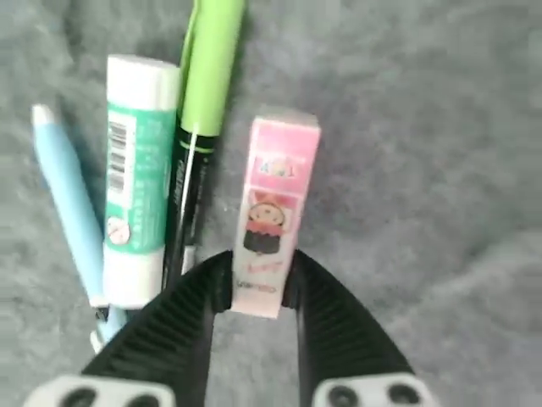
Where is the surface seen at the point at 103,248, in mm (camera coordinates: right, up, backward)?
(-63, -16, -137)

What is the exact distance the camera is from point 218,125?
115 mm

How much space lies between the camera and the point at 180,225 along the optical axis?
0.127 meters

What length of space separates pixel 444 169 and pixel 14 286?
0.554 feet

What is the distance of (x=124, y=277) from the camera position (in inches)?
5.06

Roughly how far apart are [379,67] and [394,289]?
0.273ft

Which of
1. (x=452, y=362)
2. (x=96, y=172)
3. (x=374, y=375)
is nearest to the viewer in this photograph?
(x=374, y=375)

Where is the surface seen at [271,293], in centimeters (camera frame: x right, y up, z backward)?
(-0.3, -2.9, -12.5)

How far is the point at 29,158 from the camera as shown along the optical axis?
0.424 ft

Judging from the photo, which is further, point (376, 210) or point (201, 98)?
point (376, 210)

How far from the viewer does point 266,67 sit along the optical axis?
0.116 metres

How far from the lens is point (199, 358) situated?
92 mm

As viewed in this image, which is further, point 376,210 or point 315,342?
point 376,210

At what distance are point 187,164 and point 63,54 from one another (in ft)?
0.161

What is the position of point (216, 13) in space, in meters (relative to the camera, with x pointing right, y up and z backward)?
(-0.017, 0.050, -0.102)

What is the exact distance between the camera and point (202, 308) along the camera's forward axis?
0.340 ft

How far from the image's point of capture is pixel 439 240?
0.141 metres

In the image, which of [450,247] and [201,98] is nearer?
[201,98]

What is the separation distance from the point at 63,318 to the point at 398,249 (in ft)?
0.453

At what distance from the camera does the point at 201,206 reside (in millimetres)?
135

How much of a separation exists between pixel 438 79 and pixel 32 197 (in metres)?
0.142

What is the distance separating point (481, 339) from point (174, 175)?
0.457ft

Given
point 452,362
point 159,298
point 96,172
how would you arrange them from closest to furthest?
1. point 159,298
2. point 96,172
3. point 452,362
